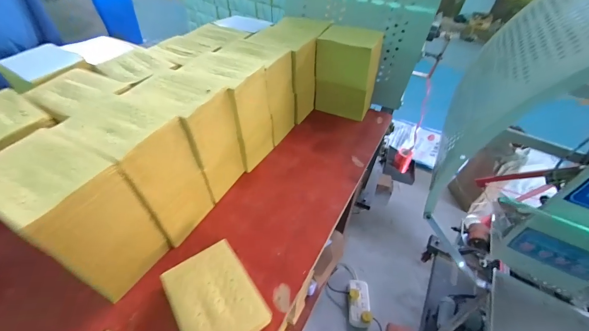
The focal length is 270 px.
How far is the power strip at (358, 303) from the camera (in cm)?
128.6
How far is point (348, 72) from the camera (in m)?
0.75
